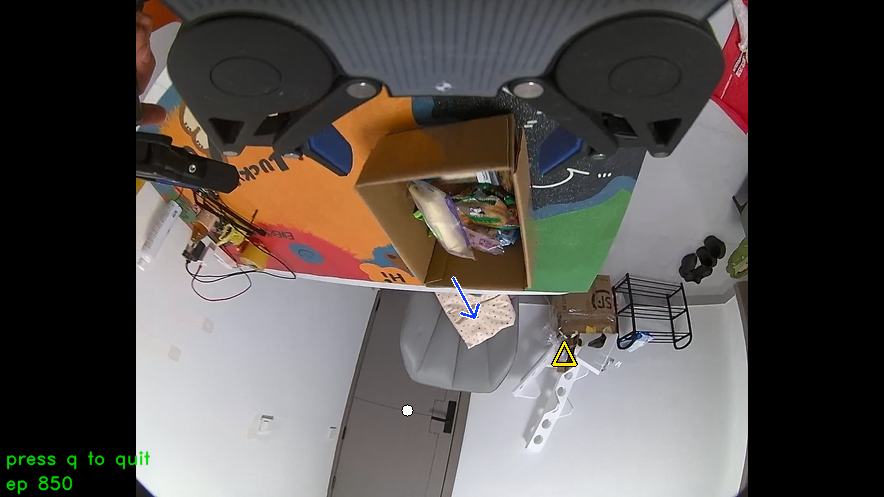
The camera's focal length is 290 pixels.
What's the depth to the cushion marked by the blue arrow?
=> ~109.8 centimetres
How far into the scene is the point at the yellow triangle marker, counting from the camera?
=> ~158.7 centimetres
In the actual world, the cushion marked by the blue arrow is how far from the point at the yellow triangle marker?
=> ~90.2 centimetres
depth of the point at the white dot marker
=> ~175.3 centimetres
